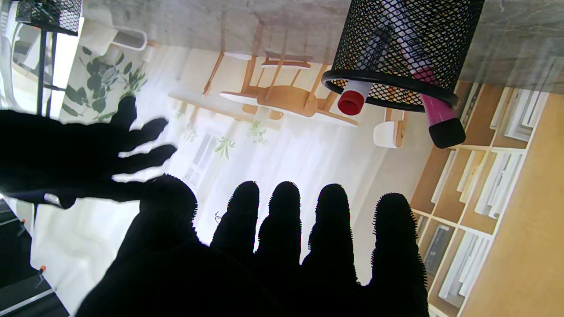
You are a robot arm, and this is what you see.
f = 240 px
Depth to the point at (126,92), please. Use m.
Roughly 0.973 metres from the viewpoint.
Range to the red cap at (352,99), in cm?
Around 14.0 centimetres.
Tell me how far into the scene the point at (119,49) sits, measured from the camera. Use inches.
The point at (119,49) sits about 41.1 inches away.
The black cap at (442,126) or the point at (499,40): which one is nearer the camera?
The black cap at (442,126) is closer.
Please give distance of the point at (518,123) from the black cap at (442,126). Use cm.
Around 31.6 centimetres.
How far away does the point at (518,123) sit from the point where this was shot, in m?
It's 0.340 metres away.
